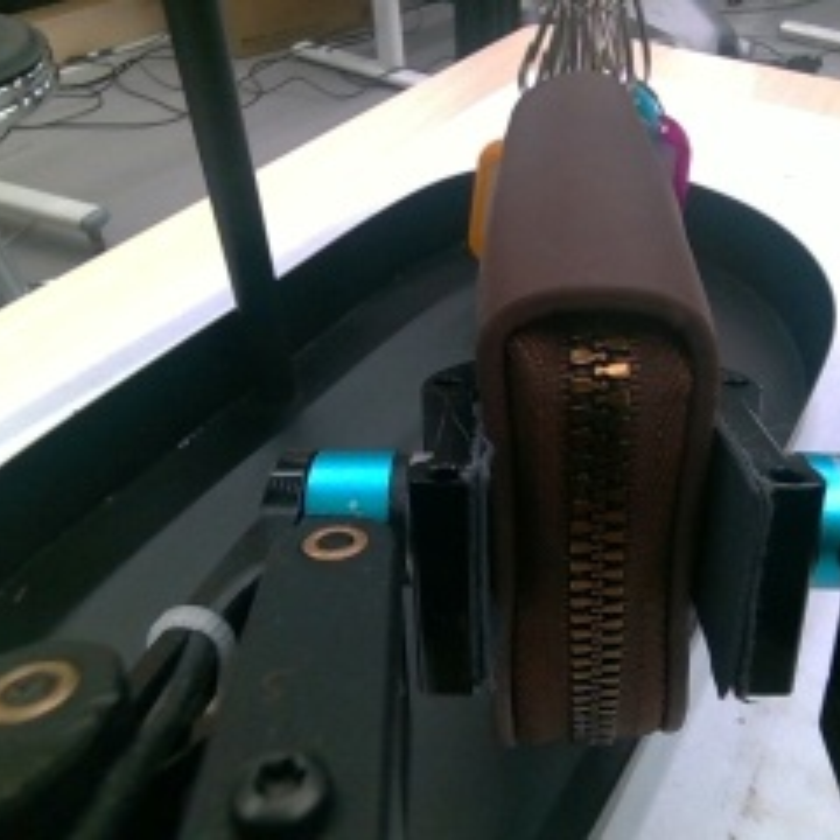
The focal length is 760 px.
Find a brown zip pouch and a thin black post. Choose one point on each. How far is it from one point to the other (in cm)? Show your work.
Brown zip pouch: at (596, 358), depth ≈ 8.3 cm
Thin black post: at (194, 50), depth ≈ 16.4 cm
Offset in the image plane ≈ 10.8 cm
Depth offset = 16.4 - 8.3 = 8.1 cm
Total distance = √(offset in the image plane² + depth offset²) = √(10.8² + 8.1²) = 13.5 cm
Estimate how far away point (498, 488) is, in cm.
8.8
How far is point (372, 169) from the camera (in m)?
0.36
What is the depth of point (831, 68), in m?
2.23
